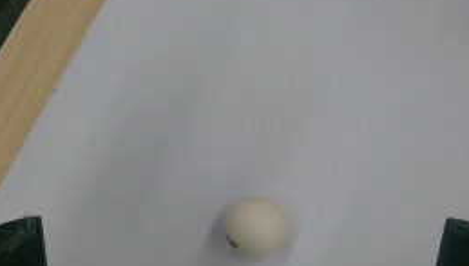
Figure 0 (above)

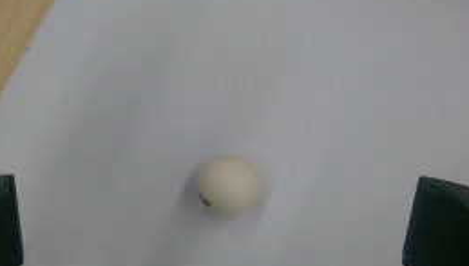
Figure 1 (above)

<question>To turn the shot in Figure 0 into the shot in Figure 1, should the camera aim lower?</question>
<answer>yes</answer>
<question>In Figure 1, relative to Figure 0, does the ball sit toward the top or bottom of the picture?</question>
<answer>top</answer>
